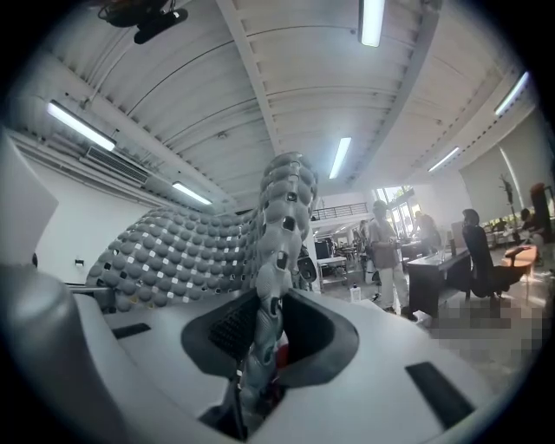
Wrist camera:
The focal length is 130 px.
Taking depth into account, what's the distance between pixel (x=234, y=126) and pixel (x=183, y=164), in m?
around 1.310 m
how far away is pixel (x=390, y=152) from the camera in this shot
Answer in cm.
around 236.9 cm
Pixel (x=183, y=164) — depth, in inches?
around 85.2 in
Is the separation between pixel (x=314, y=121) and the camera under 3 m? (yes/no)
yes
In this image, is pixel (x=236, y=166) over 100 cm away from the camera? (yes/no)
yes
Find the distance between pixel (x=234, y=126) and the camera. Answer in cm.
around 174.4 cm
